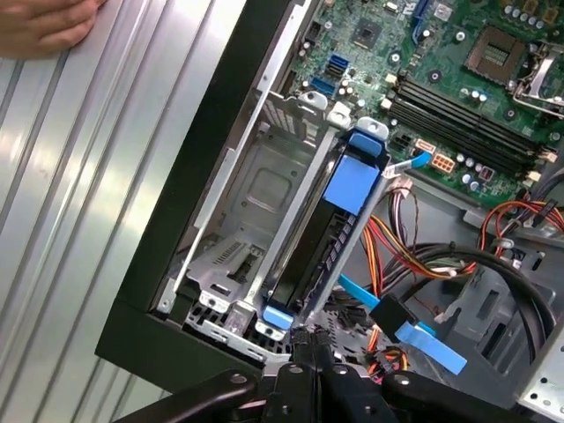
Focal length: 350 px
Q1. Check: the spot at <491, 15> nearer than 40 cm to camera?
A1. yes

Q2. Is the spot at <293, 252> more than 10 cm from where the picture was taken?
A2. yes

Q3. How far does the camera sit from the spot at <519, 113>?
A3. 31 cm

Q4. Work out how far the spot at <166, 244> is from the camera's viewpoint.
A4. 18 cm

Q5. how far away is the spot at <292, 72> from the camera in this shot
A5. 32 cm

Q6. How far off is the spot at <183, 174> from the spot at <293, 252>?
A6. 7 cm

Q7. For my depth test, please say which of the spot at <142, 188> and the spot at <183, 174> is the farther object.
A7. the spot at <142, 188>

